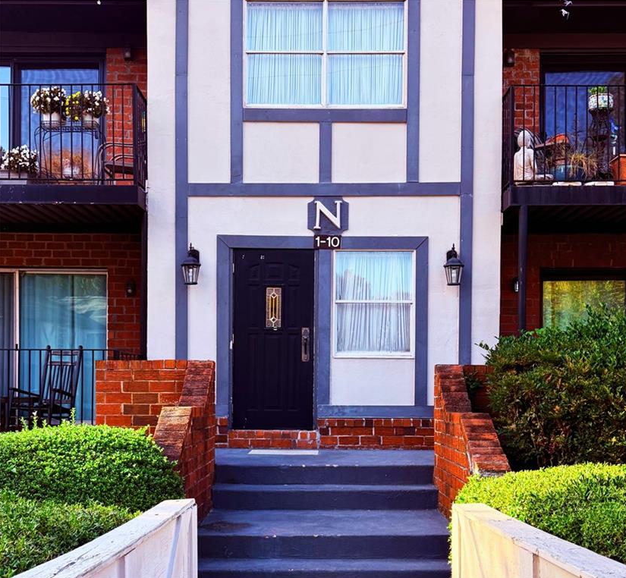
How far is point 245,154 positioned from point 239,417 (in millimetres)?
2706

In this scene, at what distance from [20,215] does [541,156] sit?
5.58 metres

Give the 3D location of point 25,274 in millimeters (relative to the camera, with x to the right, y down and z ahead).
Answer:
(-3434, -177, 9491)

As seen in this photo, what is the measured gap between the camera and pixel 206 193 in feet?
26.8

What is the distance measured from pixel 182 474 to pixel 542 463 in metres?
2.48

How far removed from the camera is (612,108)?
8.82 metres

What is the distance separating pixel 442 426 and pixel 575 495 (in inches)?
95.5

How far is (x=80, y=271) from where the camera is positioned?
31.2ft

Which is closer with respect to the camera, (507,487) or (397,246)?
(507,487)

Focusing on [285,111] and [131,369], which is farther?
[285,111]

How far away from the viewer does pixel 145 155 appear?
842 centimetres

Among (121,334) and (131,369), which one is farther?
(121,334)

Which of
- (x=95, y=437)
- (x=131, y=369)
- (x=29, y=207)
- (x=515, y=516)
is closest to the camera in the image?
(x=515, y=516)

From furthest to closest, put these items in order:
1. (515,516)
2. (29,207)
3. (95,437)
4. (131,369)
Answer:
(29,207), (131,369), (95,437), (515,516)

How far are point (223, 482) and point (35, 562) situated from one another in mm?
3653

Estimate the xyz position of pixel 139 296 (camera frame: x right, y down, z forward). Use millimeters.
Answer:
(-2039, 93, 9327)

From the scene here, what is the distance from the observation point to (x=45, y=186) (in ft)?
25.7

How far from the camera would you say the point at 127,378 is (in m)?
6.44

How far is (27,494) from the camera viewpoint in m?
4.80

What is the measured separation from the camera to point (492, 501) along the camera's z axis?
172 inches

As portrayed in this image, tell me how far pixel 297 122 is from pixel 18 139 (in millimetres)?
3427

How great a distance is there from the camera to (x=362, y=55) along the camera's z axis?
8292mm

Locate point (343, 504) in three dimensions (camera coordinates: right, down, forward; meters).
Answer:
(0.24, 1.72, 6.35)
